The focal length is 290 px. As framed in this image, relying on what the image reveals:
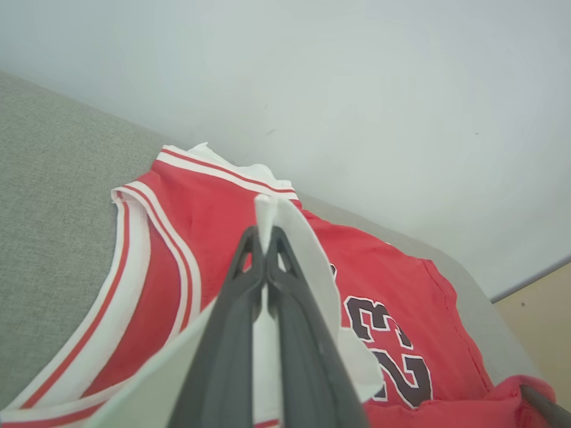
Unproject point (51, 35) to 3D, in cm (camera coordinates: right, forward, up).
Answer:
(-31.0, 34.9, 24.0)

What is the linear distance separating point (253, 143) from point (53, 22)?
330mm

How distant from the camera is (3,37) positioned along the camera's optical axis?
33.2 cm

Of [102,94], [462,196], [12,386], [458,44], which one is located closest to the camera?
[12,386]

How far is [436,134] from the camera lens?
24.04 inches

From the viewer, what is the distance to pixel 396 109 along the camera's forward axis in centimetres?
55.3

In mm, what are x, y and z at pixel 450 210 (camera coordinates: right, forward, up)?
(419, 784, 8)

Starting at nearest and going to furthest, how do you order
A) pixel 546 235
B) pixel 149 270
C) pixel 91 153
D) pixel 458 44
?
1. pixel 149 270
2. pixel 91 153
3. pixel 458 44
4. pixel 546 235

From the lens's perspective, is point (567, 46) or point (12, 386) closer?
point (12, 386)

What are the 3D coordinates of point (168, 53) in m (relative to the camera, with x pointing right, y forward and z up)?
(-0.167, 0.402, 0.230)

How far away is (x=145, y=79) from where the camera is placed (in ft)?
1.358

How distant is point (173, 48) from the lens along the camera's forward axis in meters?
0.400

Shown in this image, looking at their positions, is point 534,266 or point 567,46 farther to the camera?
point 534,266

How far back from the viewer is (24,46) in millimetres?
346

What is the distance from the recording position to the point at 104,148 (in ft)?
0.800

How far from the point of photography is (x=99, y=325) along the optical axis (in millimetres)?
143

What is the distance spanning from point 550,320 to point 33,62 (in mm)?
1651

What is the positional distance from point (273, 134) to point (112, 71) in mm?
268

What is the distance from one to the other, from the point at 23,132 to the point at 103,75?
0.804 ft

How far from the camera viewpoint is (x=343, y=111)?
53.0 centimetres

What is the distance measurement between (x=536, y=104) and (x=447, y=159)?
0.630ft

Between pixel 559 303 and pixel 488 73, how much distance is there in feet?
3.426

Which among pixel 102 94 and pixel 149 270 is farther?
pixel 102 94
